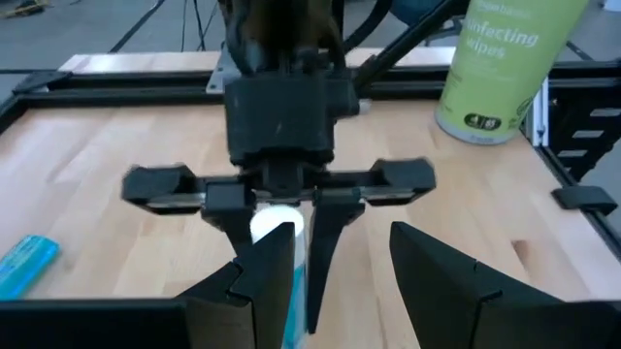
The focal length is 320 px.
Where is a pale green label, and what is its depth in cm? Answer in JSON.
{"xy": [516, 30], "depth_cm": 31.2}
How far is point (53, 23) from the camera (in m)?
3.005
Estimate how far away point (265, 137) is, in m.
0.139
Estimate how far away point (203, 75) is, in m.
0.514
